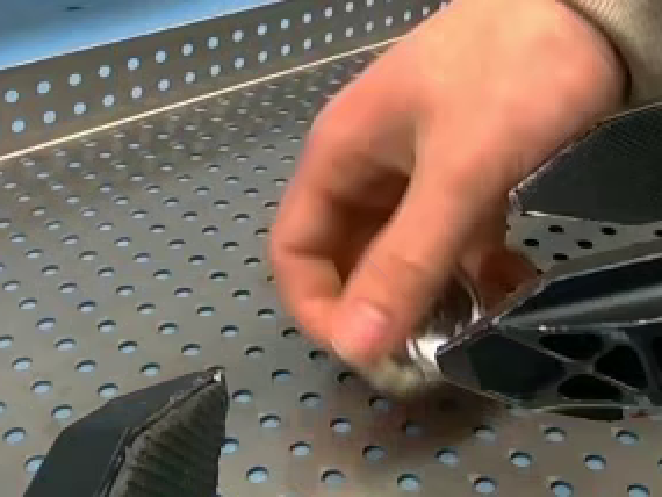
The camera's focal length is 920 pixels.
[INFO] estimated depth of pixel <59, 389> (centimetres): 30.7
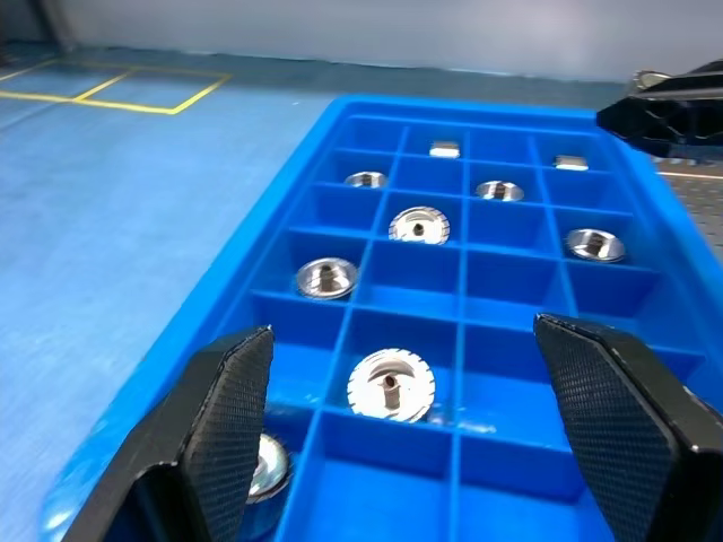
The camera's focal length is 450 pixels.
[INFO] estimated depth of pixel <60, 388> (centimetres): 25.1
